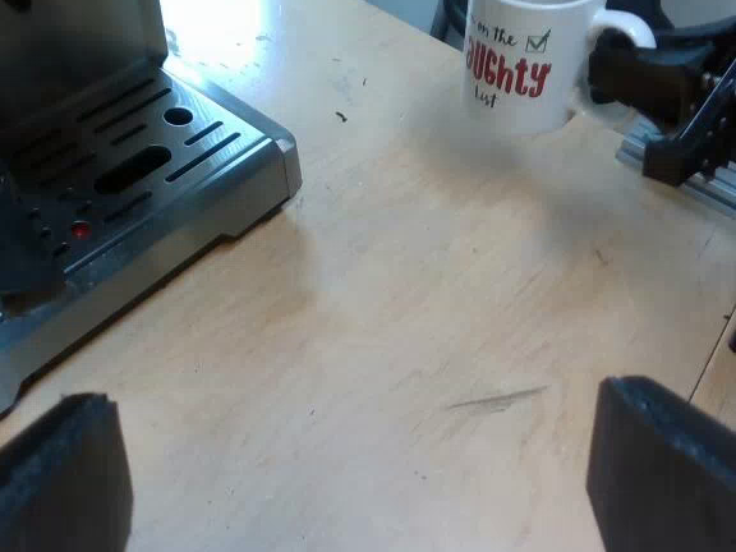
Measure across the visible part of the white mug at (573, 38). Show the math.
Physical span ≈ 11.0 cm
Opposite edges: (465, 38), (653, 38)
Span in pixels = 653 − 465 = 188 px
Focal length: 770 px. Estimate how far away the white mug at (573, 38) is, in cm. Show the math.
Depth = focal length × physical span ÷ span in pixels = 770 × 11.0 ÷ 188 = 45.1 cm
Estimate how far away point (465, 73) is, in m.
0.51
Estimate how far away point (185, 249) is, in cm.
47.3
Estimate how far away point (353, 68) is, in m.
0.68
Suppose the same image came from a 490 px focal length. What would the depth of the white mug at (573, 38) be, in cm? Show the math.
Depth = focal length × physical span ÷ span in pixels = 490 × 11.0 ÷ 188 = 28.7 cm
